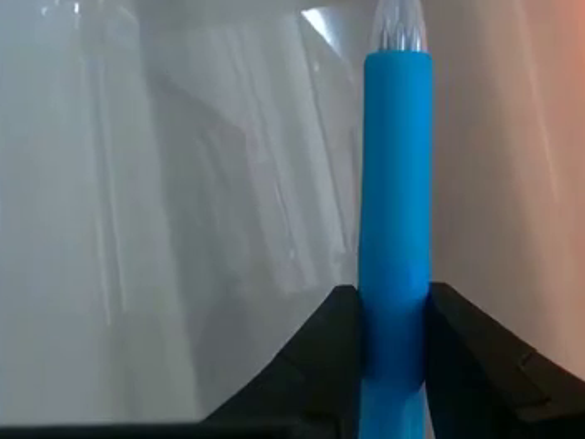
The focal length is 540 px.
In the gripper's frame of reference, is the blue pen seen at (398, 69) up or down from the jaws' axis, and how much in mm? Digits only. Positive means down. -46
